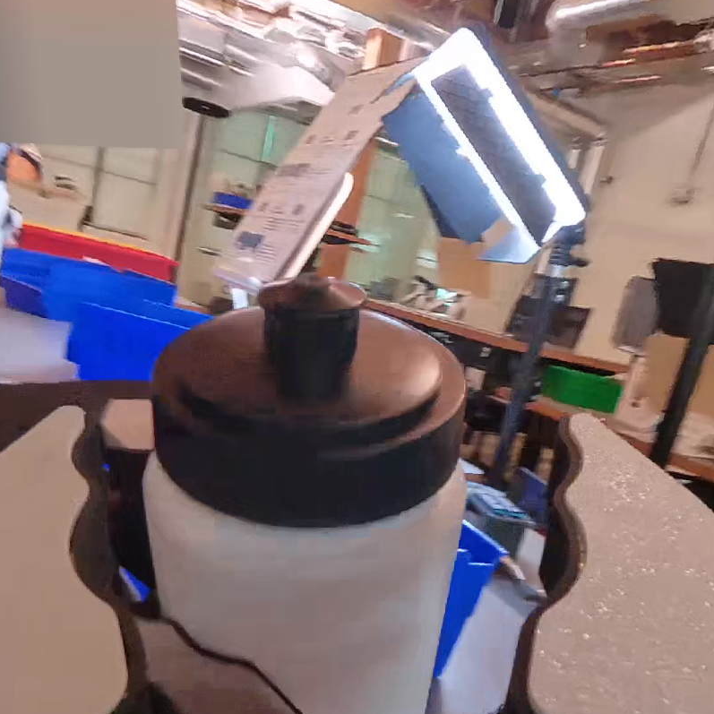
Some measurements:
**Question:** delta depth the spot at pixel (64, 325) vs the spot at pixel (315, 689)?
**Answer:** 113.4 cm

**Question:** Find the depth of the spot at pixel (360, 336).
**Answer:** 15.8 cm

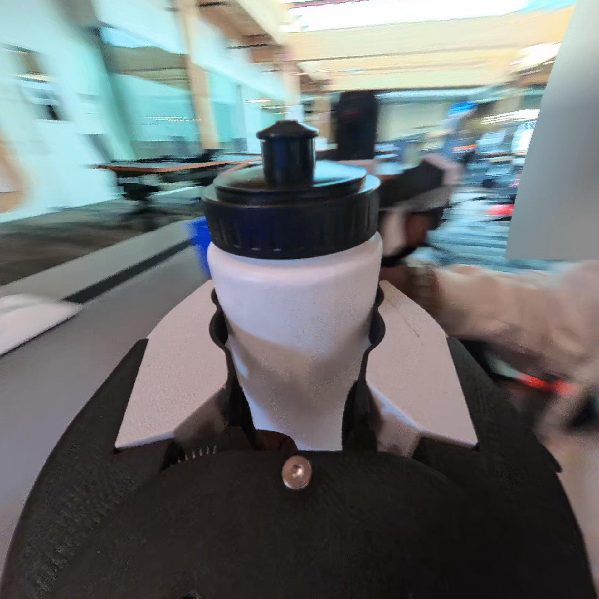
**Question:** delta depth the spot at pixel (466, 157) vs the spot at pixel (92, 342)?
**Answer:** 439.8 cm

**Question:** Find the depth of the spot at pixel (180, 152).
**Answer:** 366.2 cm

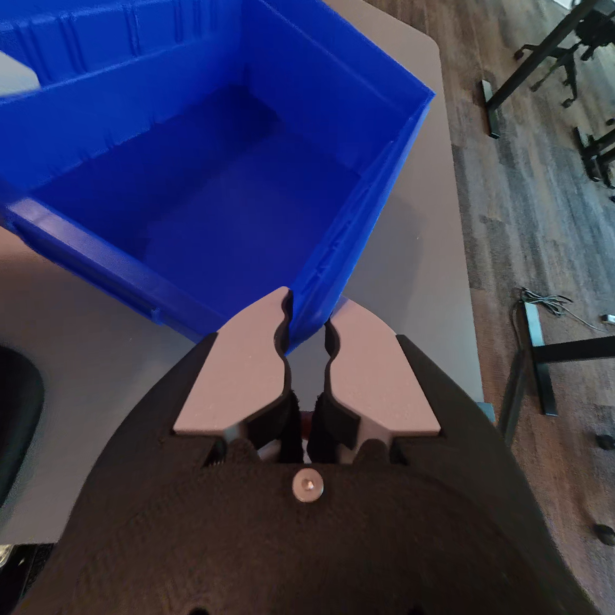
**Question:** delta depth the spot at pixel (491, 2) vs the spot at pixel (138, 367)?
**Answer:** 232.5 cm

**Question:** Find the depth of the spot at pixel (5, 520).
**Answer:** 15.1 cm

